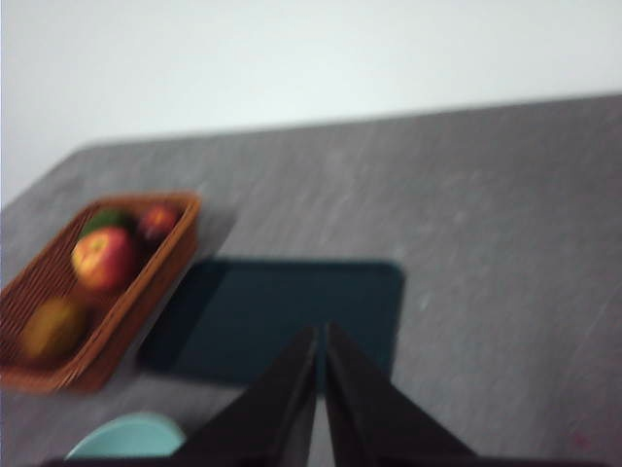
forward reach from fingertips to the flat dark tray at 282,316: 295 mm
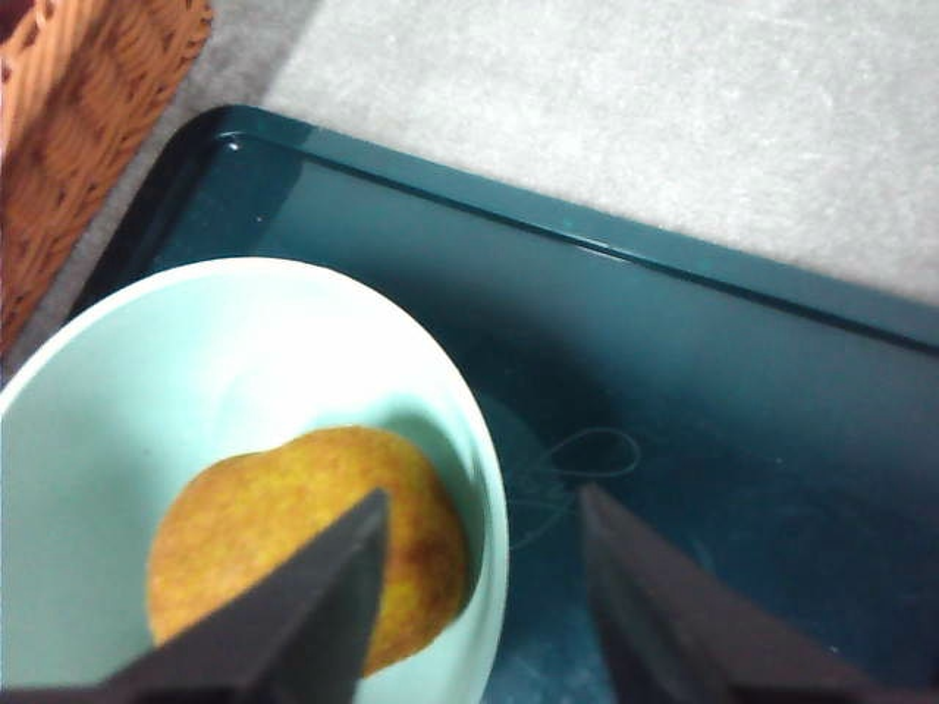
forward reach from fingertips to the plate at 703,412: 49 mm
